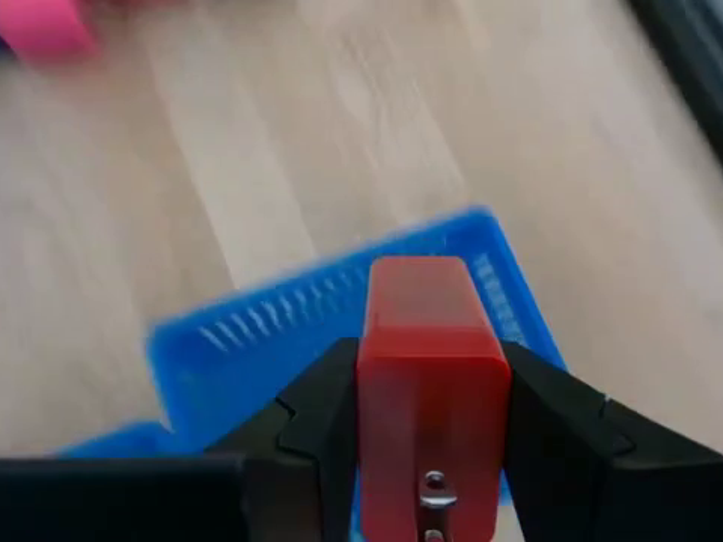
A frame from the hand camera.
[INFO] the spot at [356, 351] / the red block located at [428, 350] distance: 0.7 in
[INFO] the spot at [45, 503] depth: 1.4 in
[INFO] farther from camera (the spot at [628, 65] vs the red block located at [428, 350]): the spot at [628, 65]
[INFO] direct distance the spot at [658, 170]–the spot at [628, 65]: 2.8 in
[INFO] depth of the spot at [518, 475]: 3.3 in
[INFO] the spot at [356, 351] or the spot at [208, 73] in front: the spot at [356, 351]
